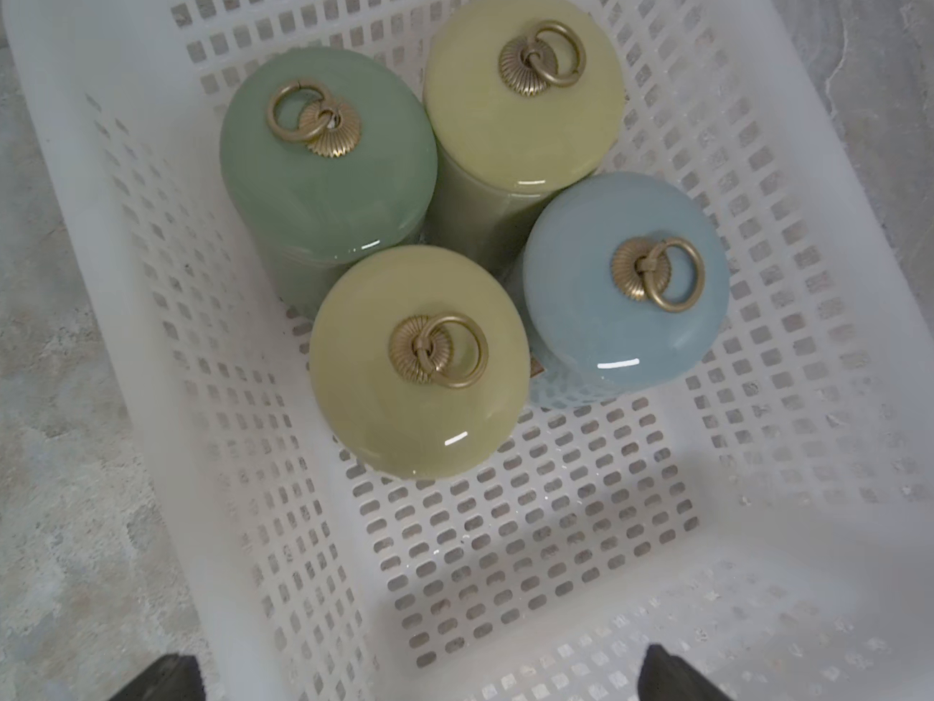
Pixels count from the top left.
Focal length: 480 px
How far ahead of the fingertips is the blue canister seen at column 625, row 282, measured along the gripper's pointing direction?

11 cm along the approach axis.

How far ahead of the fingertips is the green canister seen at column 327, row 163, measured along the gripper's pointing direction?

12 cm along the approach axis.

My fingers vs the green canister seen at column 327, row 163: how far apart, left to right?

Approximately 3 cm left.

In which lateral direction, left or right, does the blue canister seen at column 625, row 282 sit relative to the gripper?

Right, as far as I can tell.

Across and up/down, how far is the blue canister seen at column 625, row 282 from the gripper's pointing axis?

The gripper should go 7 cm right and 4 cm up.

